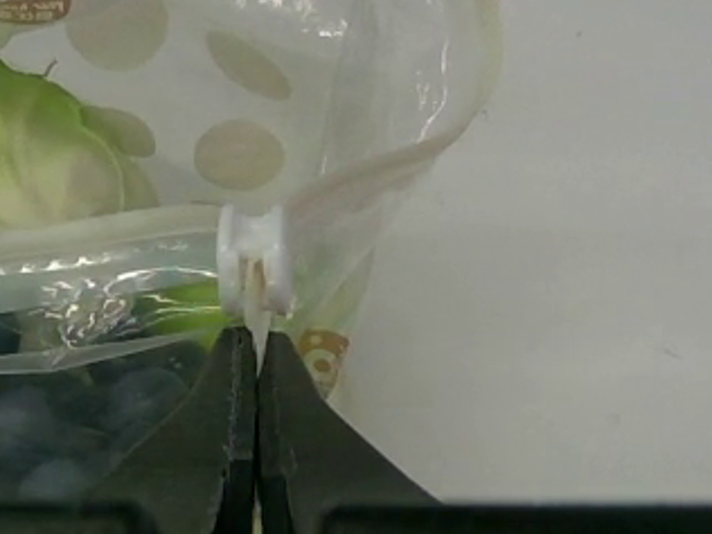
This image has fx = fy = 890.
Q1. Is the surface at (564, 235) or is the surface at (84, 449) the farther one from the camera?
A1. surface at (564, 235)

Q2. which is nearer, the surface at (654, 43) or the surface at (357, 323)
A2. surface at (357, 323)

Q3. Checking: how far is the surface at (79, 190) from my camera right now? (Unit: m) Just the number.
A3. 0.209

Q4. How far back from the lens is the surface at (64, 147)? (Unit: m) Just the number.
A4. 0.214

